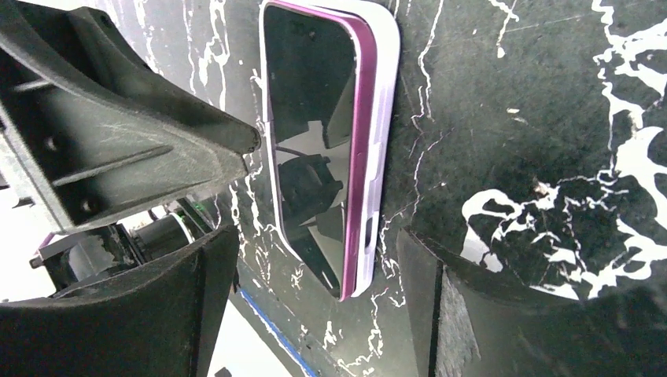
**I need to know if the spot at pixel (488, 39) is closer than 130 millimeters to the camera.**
Yes

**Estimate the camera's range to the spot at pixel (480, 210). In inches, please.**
5.0 inches

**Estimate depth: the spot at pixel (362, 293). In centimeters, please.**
20.8 centimeters

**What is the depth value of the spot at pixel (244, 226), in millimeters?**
309 millimeters

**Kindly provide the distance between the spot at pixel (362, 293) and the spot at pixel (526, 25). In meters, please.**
0.162 meters

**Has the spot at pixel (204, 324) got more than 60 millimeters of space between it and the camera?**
Yes

